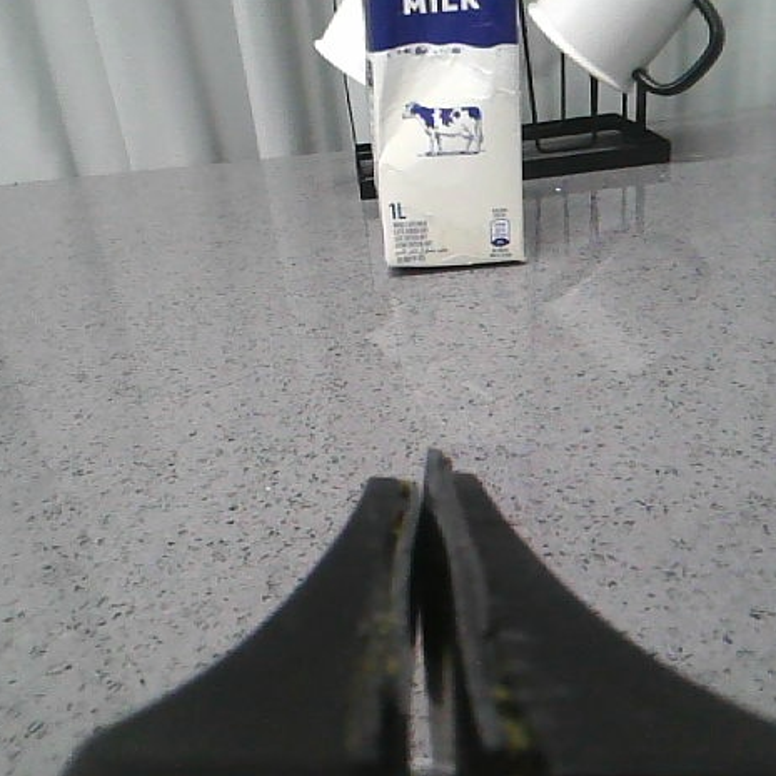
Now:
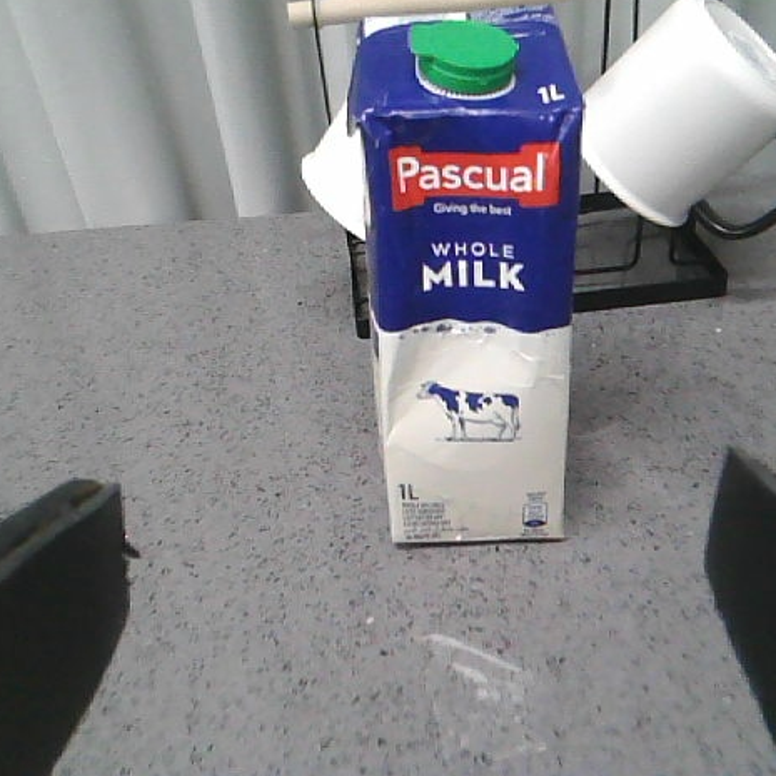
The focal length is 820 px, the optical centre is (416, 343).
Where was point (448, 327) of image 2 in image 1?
[424, 50]
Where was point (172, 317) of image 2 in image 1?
[209, 200]
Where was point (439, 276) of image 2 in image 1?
[416, 3]
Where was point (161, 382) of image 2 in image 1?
[200, 226]
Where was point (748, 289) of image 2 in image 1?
[689, 157]
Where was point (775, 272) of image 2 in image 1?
[712, 150]
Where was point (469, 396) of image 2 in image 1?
[442, 112]
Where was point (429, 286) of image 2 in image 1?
[408, 11]
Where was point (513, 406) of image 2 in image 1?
[476, 118]
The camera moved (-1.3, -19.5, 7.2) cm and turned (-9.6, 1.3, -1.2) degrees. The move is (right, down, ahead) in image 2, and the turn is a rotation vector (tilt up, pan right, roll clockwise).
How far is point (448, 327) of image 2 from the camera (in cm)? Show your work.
Same point in image 1: (424, 50)
Lens distortion: small
With the camera's turn undone = (424, 50) rotated by (9.6, -1.3, 1.2) degrees = (413, -116)
Shift in y = -116 − 327 = -443 px
Pixels from centre = -116 − 343 = -459 px
Depth = (focal length × move down − pixels from centre × move ahead) ÷ shift = (820 × (-19.5) − (-459) × 7.2) ÷ (-443) = (-15990 − (-3304.8)) ÷ (-443) = -12685.2 ÷ (-443) = 28.6 cm
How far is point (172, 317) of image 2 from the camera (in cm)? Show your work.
Same point in image 1: (209, 200)
Lens distortion: small
With the camera's turn undone = (209, 200) rotated by (9.6, -1.3, 1.2) degrees = (184, 47)
Shift in y = 47 − 317 = -270 px
Pixels from centre = 47 − 343 = -296 px
Depth = (focal length × move down − pixels from centre × move ahead) ÷ shift = (820 × (-19.5) − (-296) × 7.2) ÷ (-270) = (-15990 − (-2131.2)) ÷ (-270) = -13858.8 ÷ (-270) = 51.3 cm
